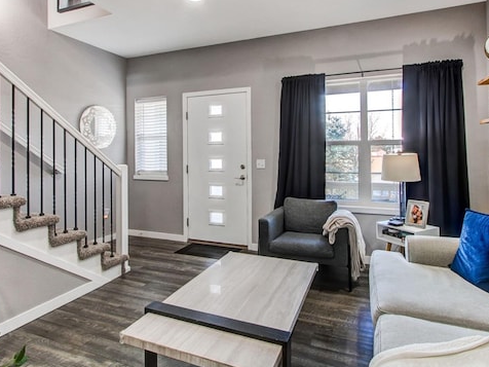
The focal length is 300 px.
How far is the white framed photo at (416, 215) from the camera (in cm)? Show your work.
Edge pixels: (419, 200), (415, 226)
Real size ≈ 24.5 cm
Apparent size = sqrt((419 - 415)^2 + (226 - 200)^2) = 26 px
Distance from the camera = focal length * real size / apparent size = 300 * 24.5 / 26 = 282.7 cm
